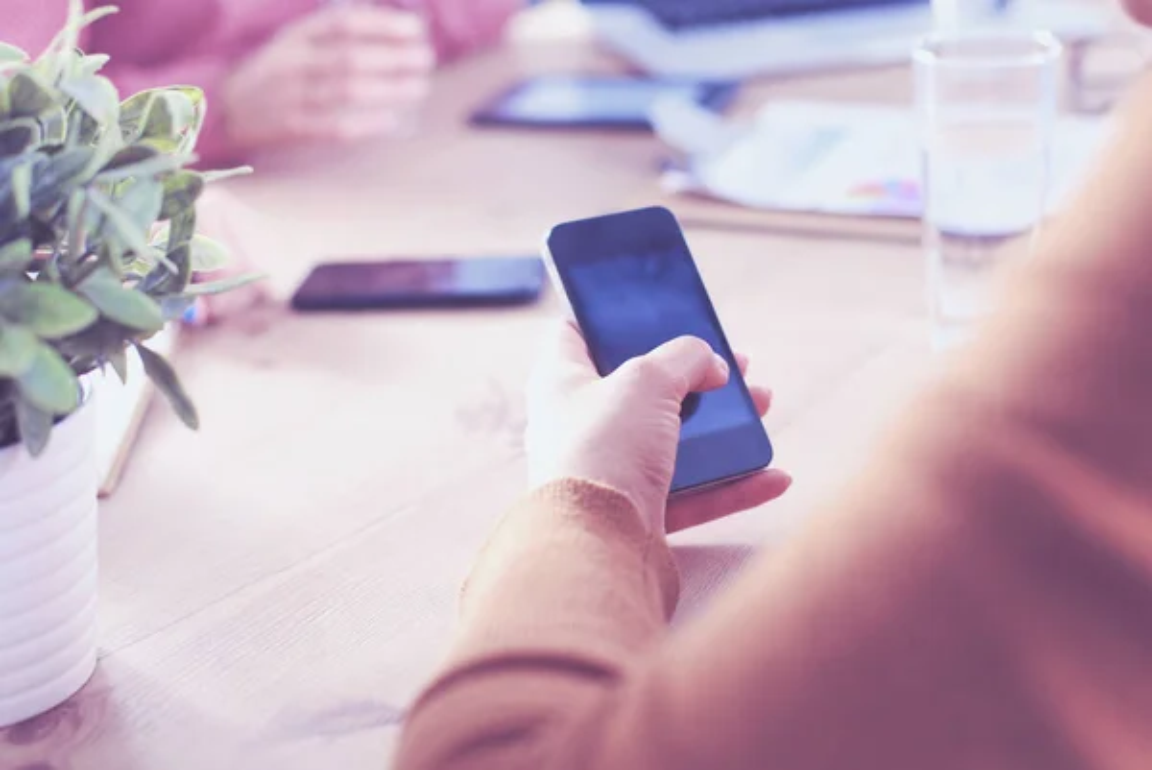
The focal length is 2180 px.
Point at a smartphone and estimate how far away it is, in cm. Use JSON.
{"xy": [648, 313], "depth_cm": 85.5}
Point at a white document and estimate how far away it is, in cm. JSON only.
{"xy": [830, 156], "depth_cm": 120.7}
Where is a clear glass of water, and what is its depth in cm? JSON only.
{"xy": [984, 162], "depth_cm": 106.5}
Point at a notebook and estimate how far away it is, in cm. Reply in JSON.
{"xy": [123, 409], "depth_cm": 92.7}
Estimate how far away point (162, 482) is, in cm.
89.7
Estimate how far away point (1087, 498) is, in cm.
58.9
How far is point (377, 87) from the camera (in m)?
1.338
